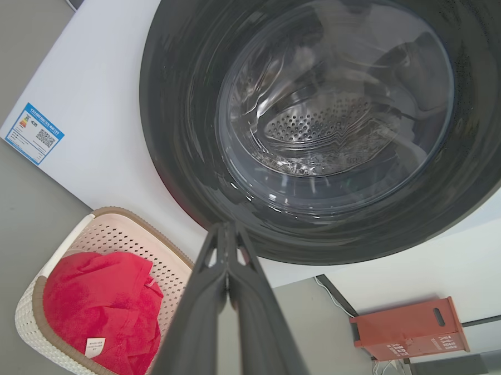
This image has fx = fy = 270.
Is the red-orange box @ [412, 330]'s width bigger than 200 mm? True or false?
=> True
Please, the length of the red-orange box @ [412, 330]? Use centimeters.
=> Approx. 47.6 cm
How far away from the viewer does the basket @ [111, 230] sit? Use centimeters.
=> Approx. 49.3 cm
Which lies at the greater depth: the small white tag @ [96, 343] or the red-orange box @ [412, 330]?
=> The red-orange box
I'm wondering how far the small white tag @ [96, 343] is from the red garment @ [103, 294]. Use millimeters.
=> Approx. 71 mm
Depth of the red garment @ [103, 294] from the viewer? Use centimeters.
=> Approx. 43.6 cm
